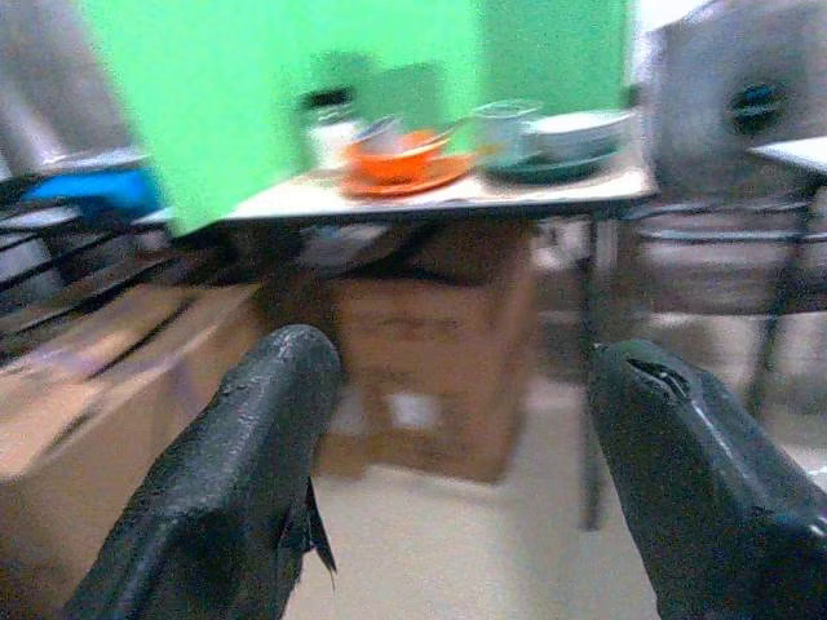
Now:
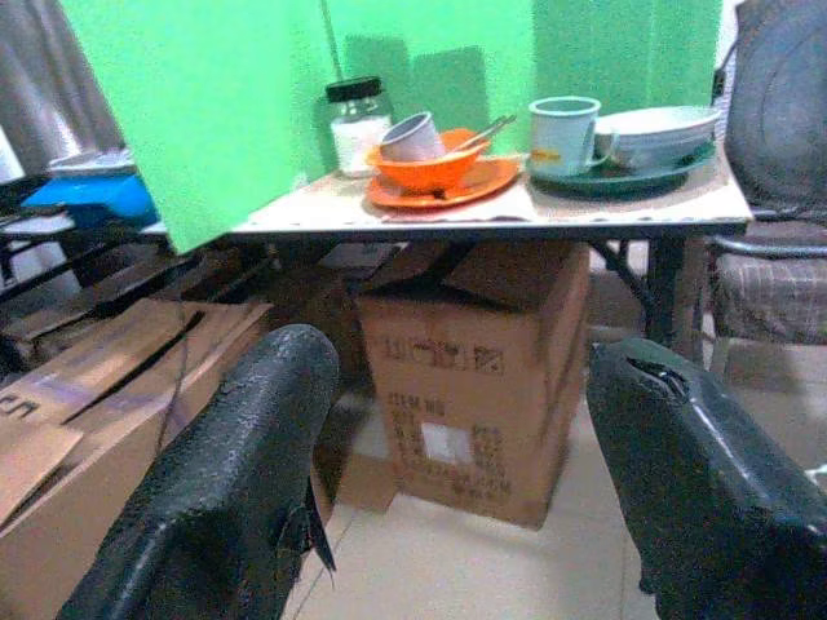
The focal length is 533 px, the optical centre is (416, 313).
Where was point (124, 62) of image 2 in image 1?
[135, 70]
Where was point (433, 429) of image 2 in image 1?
[402, 398]
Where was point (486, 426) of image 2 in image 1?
[448, 393]
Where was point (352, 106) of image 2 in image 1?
[327, 111]
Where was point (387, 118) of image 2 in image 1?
[357, 121]
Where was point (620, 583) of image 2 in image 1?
[569, 523]
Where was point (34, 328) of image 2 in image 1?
[23, 321]
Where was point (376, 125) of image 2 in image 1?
[348, 128]
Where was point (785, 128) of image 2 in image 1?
[695, 133]
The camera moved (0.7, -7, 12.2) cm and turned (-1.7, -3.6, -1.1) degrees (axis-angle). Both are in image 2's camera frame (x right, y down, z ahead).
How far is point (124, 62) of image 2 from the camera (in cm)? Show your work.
Match in image 1: (135, 70)
Lens distortion: small
Without the rotation = (135, 70) rotated by (1.7, 3.6, 1.1) degrees = (178, 53)
Disparity in x = 178 - 124 = 54 px
Pixels from centre = 178 - 416 = -238 px
Depth = (focal length * move right - pixels from centre * move ahead) / disparity = (533 * 0.7 - (-238) * 12.2) / 54 = (373.1 - (-2903.6)) / 54 = 3276.7 / 54 = 60.7 cm
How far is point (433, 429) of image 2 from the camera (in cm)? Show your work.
Match in image 1: (402, 398)
Lens distortion: small
Without the rotation = (402, 398) rotated by (1.7, 3.6, 1.1) degrees = (434, 382)
Disparity in y = 382 - 429 = -47 px
Pixels from centre = 382 - 313 = 69 px
Depth = (focal length * move down - pixels from centre * move ahead) / disparity = (533 * (-7) - 69 * 12.2) / (-47) = (-3731 - 841.8) / (-47) = -4572.8 / (-47) = 97.3 cm
